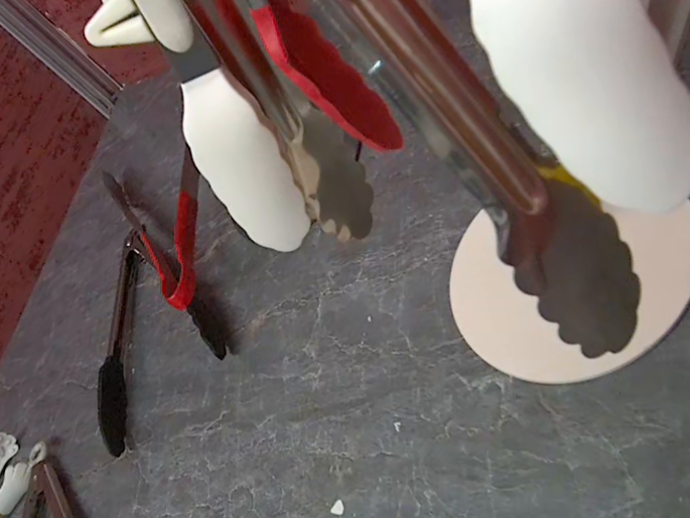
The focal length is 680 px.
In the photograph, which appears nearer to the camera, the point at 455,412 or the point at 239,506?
the point at 455,412

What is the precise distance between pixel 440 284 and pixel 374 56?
0.280 meters

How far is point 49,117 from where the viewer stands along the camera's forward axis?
2.971ft

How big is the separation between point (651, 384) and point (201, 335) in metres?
0.318

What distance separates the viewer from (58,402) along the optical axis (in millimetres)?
639

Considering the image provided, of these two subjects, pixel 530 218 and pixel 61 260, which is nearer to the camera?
pixel 530 218

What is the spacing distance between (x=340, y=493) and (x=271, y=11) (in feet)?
0.930

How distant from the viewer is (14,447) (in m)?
0.635

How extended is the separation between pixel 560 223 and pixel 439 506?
8.63 inches

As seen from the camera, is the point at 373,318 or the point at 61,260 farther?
the point at 61,260

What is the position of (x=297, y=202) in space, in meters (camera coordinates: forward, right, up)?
(0.290, -0.021, 0.023)

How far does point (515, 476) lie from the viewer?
14.52 inches

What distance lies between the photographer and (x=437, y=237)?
18.81 inches

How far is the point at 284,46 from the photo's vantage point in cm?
24.5

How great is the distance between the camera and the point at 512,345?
15.88 inches

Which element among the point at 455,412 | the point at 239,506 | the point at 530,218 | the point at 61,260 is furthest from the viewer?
the point at 61,260

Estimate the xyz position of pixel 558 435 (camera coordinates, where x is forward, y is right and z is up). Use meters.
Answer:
(0.367, 0.110, -0.087)

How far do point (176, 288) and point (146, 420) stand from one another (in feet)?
0.351

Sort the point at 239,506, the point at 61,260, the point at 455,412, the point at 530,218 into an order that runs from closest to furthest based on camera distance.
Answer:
the point at 530,218, the point at 455,412, the point at 239,506, the point at 61,260

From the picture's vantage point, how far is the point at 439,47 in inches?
7.53

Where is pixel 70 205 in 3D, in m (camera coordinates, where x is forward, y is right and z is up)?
(0.921, -0.389, 0.071)

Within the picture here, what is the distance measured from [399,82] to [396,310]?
0.286 meters

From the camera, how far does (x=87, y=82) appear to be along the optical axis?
0.932 metres
